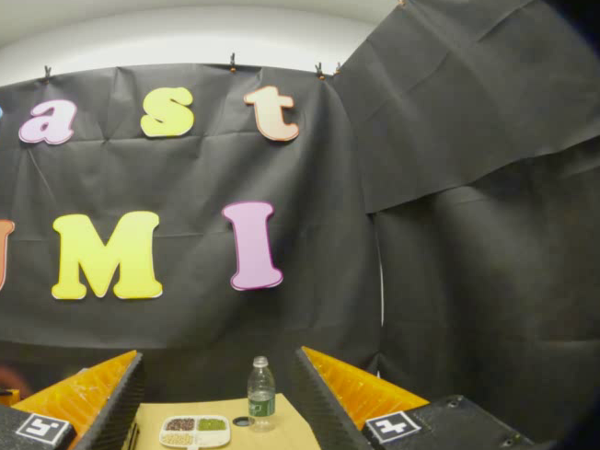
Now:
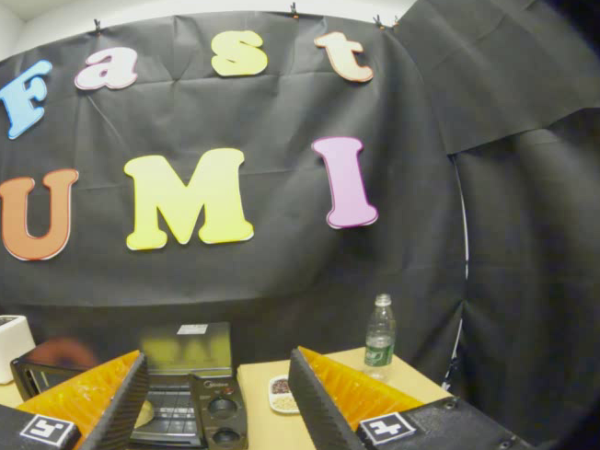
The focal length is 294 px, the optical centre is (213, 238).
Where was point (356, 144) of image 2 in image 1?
[267, 208]
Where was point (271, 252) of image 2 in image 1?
[177, 309]
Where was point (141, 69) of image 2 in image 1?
[77, 125]
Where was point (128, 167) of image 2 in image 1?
[56, 224]
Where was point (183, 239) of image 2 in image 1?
[100, 293]
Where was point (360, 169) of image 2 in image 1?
[268, 234]
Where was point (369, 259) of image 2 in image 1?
[276, 316]
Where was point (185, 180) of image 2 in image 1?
[104, 240]
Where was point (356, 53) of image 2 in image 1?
[285, 109]
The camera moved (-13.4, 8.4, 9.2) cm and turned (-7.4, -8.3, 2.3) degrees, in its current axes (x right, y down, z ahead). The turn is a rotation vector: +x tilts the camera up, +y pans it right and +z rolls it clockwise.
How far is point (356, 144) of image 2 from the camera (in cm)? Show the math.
Match in image 1: (267, 208)
Lens distortion: too large to triangulate
Depth by eye ~ 78.1 cm
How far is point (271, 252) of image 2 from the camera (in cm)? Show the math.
Match in image 1: (177, 309)
Lens distortion: too large to triangulate
Depth by eye ~ 79.1 cm
